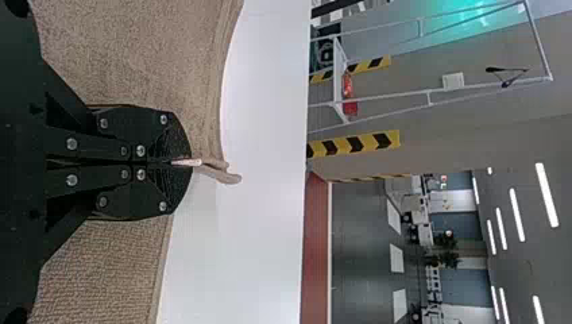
far object the spot at 467,301 vs the spot at 351,274: the spot at 467,301
lens-to-spot at 398,127 distance: 6.5 ft
camera depth of the spot at 371,274: 14.4 ft
